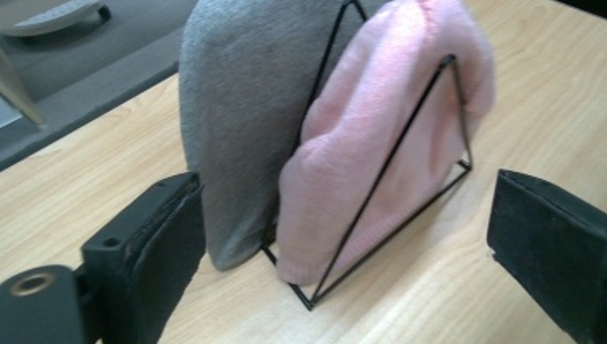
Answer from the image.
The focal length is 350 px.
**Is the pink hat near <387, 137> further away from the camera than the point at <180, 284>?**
yep

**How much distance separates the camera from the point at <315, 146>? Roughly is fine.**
16 centimetres

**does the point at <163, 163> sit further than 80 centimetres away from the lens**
nope

